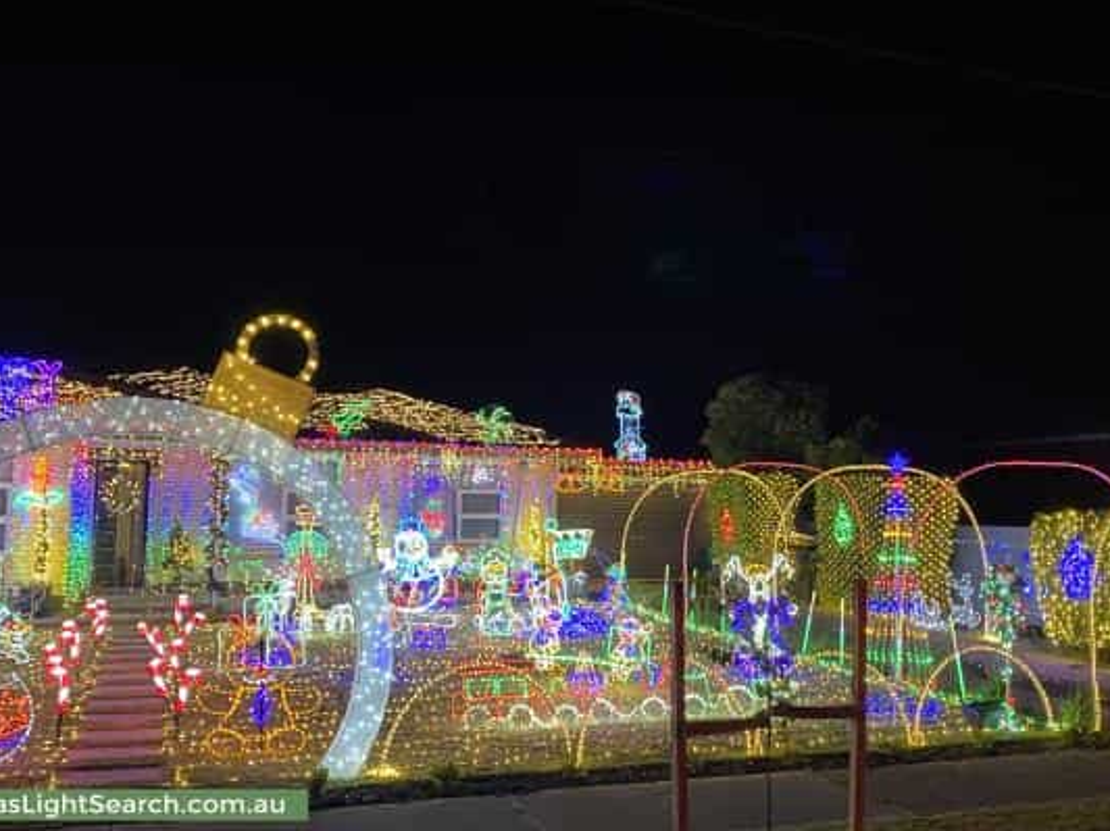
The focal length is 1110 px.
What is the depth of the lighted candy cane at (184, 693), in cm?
811.7
